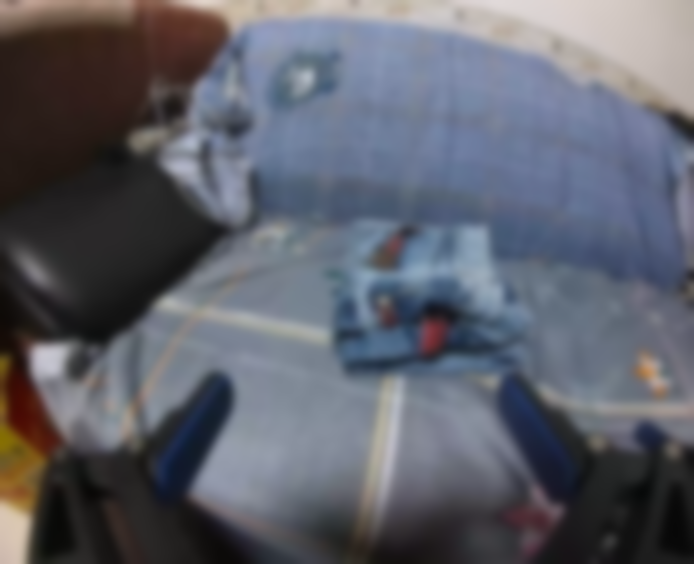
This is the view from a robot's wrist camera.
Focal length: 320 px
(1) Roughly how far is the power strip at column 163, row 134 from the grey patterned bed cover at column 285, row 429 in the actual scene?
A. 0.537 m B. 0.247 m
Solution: A
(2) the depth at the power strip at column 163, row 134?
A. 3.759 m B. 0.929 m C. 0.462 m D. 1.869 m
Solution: C
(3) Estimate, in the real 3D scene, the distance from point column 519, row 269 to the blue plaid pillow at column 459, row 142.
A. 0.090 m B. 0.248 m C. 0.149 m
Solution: B
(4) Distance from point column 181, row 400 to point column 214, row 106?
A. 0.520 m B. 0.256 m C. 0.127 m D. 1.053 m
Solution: A
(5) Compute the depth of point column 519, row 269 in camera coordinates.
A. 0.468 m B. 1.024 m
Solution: A
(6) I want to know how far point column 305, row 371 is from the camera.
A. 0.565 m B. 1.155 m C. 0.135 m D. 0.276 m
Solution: D
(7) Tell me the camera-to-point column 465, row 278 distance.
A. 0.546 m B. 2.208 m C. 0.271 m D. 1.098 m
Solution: C
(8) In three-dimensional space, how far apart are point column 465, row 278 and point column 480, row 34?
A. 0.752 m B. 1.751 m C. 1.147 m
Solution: A
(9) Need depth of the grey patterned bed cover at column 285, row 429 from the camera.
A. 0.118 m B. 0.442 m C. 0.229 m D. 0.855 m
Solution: C
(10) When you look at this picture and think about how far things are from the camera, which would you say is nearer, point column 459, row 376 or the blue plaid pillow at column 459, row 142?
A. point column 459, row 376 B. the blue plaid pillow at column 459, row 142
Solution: A
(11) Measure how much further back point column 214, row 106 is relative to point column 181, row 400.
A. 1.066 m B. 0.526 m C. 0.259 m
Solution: C
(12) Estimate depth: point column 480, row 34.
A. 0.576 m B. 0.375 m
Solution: A
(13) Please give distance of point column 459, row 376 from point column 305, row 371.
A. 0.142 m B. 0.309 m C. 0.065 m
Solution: A
